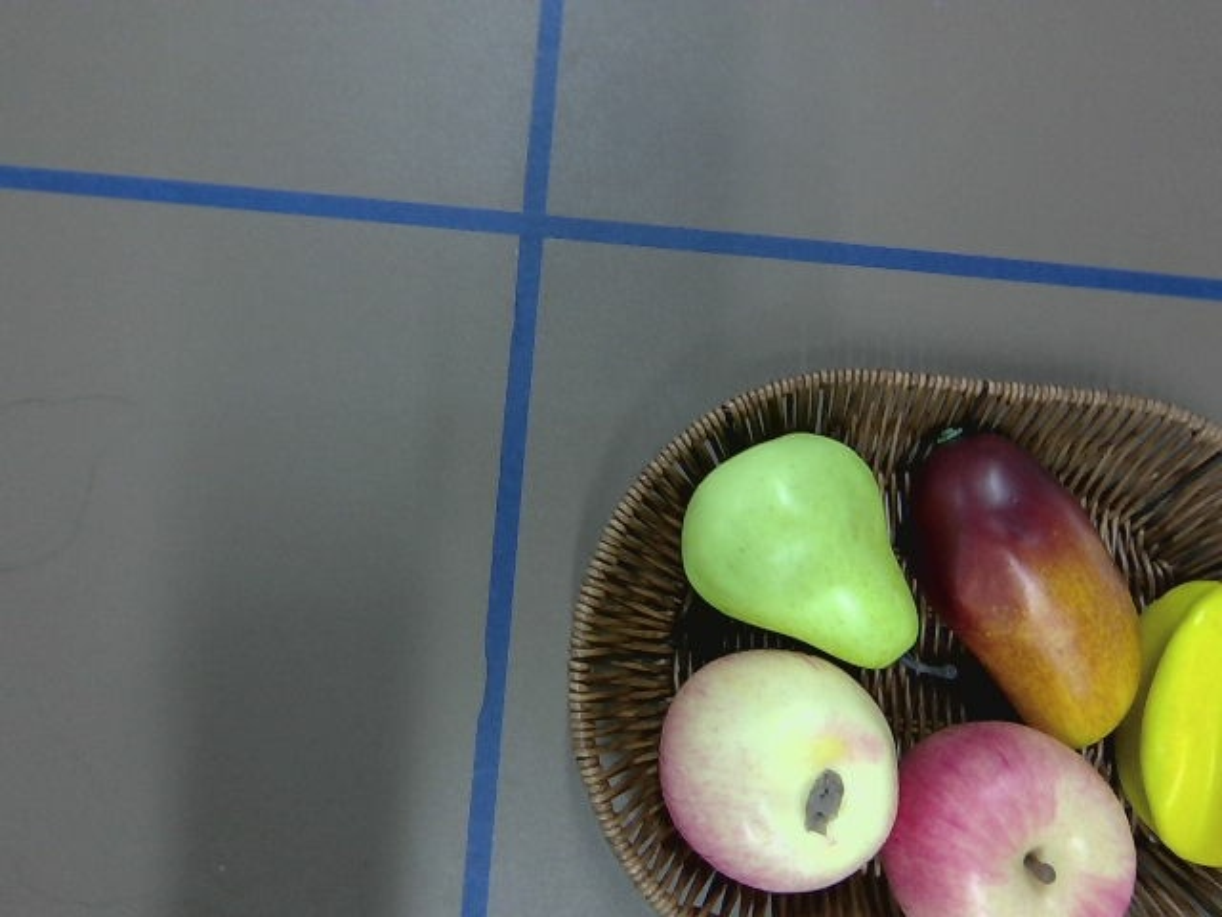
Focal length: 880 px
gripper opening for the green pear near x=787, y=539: 6.9 centimeters
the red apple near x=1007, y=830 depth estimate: 27.9 centimeters
